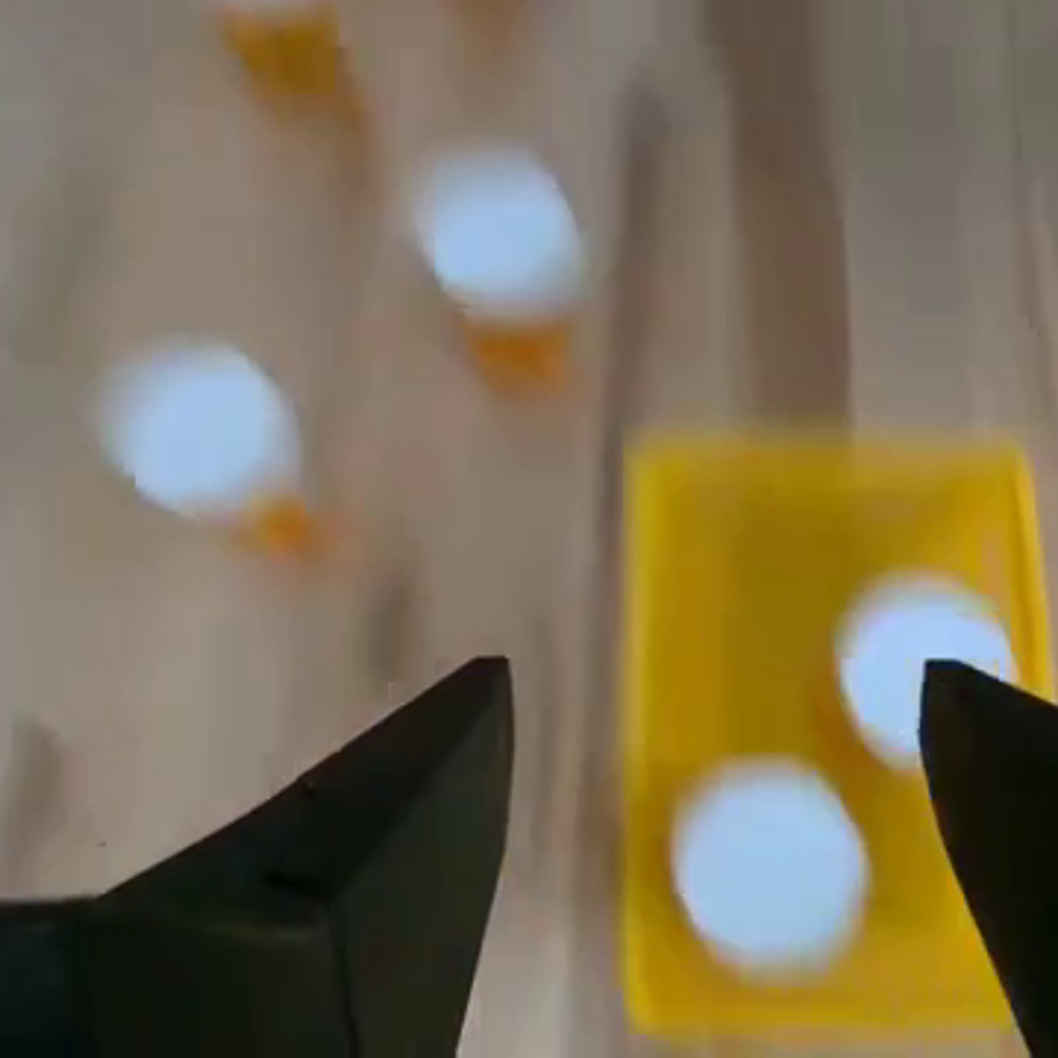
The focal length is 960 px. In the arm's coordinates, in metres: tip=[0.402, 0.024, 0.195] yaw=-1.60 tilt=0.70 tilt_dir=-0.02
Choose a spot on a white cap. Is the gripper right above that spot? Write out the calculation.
White cap: pixel (771, 847)
Where the gripper would land: (690, 787)
Gap right in the image ~ 0.019 m
Gap up in the image ~ -0.014 m
Image right, in the arm's axes = (cos(yaw), sin(yaw)) = (cos(-1.60), sin(-1.60)) = (-0.029, -1.000)
Image up, in the arm's axes = (-sin(yaw), cos(yaw)) = (1.000, -0.029)
Move = gap right * image right + gap up * image up = 0.019 * (-0.029, -1.000) + (-0.014) * (1.000, -0.029) = (-0.015, -0.019) m
Goal = tip + move = (0.402, 0.024) + (-0.015, -0.019) = (0.387, 0.005) m
Distance to move = sqrt((-0.015)**2 + (-0.019)**2) = 0.024 m
Lined up (within 0.02 m)? 0.024 >= 0.02, so no
